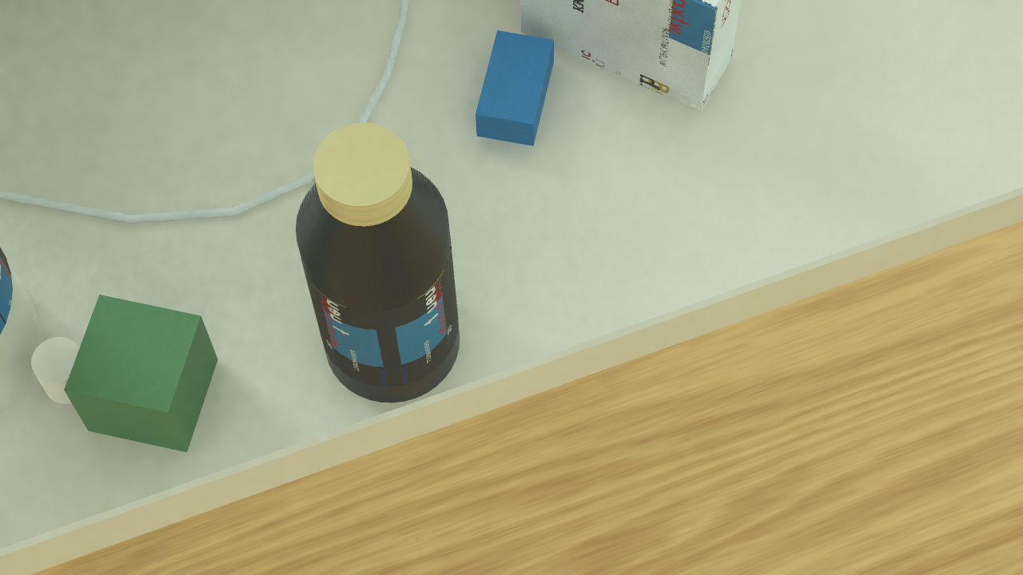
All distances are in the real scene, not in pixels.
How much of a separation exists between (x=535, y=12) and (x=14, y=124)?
0.212 meters

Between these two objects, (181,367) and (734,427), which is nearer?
(181,367)

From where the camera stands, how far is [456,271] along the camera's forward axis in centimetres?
70.0

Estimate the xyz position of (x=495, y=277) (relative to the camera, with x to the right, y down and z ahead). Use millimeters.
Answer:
(-6, -4, 698)

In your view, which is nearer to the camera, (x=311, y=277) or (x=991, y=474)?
(x=311, y=277)

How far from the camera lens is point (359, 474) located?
145.1 centimetres

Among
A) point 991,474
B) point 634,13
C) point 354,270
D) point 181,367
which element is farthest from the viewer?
point 991,474

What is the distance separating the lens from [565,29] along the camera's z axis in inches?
28.66

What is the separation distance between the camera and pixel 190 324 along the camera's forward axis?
64.9 centimetres

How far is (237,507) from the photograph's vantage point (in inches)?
56.73

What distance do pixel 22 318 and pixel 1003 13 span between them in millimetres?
405

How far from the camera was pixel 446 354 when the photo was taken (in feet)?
2.184

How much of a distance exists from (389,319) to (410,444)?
85.8 centimetres

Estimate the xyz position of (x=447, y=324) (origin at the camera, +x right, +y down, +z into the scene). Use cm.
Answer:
(-2.2, 1.3, 64.8)

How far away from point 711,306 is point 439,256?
0.453ft

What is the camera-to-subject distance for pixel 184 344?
64.6 centimetres

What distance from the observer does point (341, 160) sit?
1.872 feet
